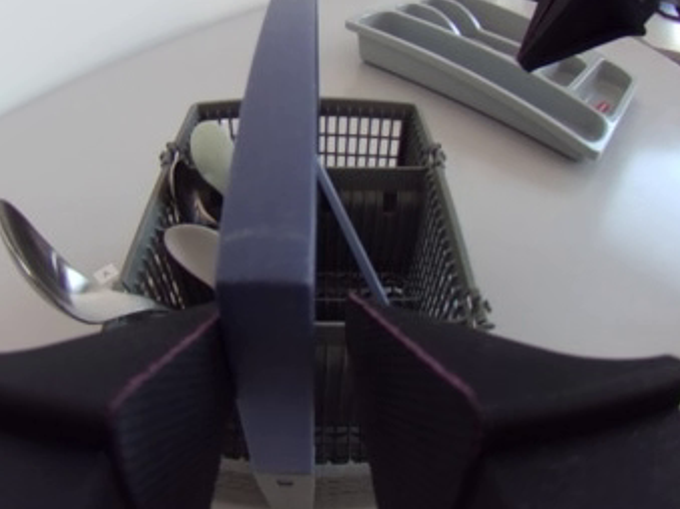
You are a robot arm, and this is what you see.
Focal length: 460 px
Input: What depth does the camera see the organizer at x=474, y=51 at (cm)?
Output: 52.1 centimeters
Input: camera to the spot at x=215, y=83 longer than camera to the spot at x=231, y=323?
Output: yes
Input: Depth of the spot at x=468, y=3 from the viewer (cm)?
Output: 66.4 centimeters
Input: How far is the spot at x=446, y=147 from where the picture was taken (cm)?
Output: 45.2 centimeters
Input: How far does the camera sit from the spot at x=470, y=237 (cm)?
Output: 36.8 centimeters
